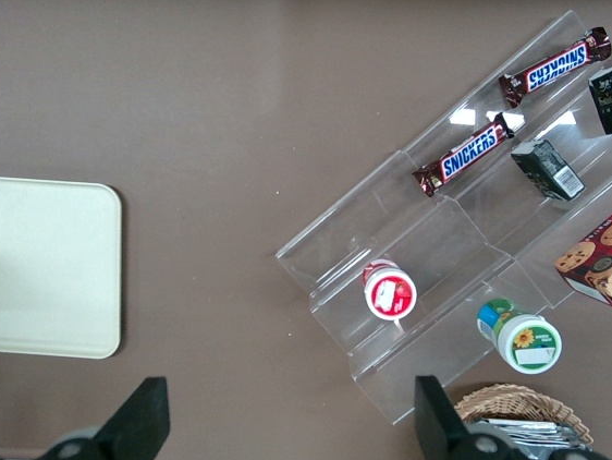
**Question:** Where along the depth axis is the spot at pixel (571, 337), counting from the camera in inches?
**Answer:** 23.1 in

**Question:** Looking at this photo, what's the depth of the spot at pixel (223, 354) in inches?
**Answer:** 24.8 in

**Question:** Can you estimate how far the spot at pixel (439, 225) is from the spot at pixel (571, 337) in inches?
**Answer:** 9.4 in

**Question:** The spot at pixel (326, 341) is how far from the camera in inches?
**Answer:** 24.3 in

**Question:** How far away does the spot at pixel (400, 172) sit from the point where this was shot in inches?
**Answer:** 23.0 in

**Question:** Estimate depth: the spot at pixel (402, 249). [inches]
**Answer:** 23.3 in

**Question:** The spot at pixel (439, 225) is how far from the camera in inches?
**Answer:** 23.1 in

